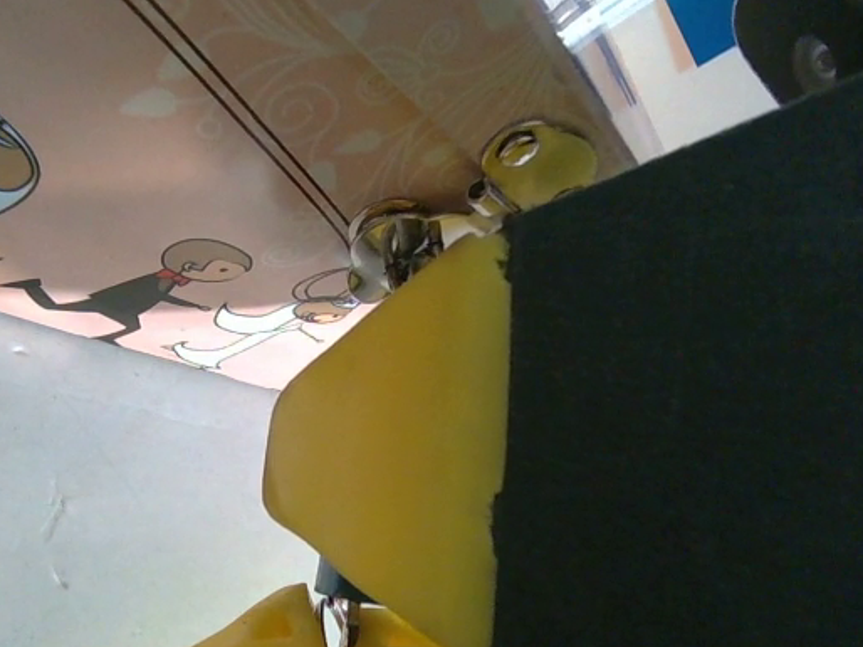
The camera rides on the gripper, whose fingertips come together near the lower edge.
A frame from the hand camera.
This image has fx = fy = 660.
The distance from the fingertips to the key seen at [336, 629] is 14 mm.
